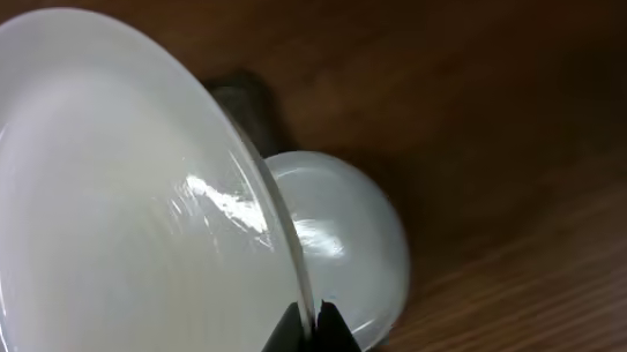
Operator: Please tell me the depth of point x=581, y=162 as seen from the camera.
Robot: It's roughly 0.308 metres from the lens.
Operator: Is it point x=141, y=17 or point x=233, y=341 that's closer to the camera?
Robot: Point x=233, y=341.
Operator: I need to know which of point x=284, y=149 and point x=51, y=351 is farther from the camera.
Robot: Point x=284, y=149 is further away.
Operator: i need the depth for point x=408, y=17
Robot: I'd say 0.360 metres.
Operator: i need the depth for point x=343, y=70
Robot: Maybe 0.373 metres.
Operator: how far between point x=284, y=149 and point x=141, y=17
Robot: About 0.248 metres, straight-line.
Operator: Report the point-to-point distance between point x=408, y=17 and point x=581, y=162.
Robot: Around 0.199 metres, point to point.
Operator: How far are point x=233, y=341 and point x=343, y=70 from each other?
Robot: About 0.308 metres, straight-line.
